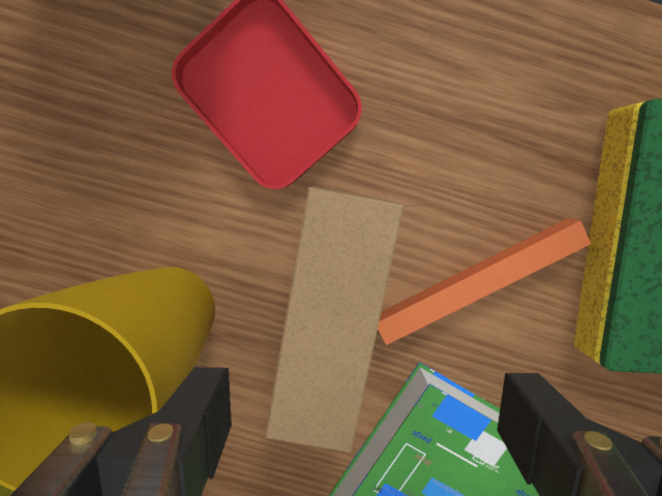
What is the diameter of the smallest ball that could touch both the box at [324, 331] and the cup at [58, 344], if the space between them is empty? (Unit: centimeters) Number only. 3.1
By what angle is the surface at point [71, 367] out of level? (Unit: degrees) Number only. 84
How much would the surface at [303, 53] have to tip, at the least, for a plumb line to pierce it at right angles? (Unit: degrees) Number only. 0
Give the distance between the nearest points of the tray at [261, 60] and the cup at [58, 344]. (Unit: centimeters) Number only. 5.2
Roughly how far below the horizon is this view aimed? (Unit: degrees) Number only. 81
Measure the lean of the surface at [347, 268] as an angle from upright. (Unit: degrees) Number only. 90
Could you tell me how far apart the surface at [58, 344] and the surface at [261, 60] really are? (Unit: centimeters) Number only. 14.0
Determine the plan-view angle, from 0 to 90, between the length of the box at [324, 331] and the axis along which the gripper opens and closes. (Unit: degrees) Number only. 80
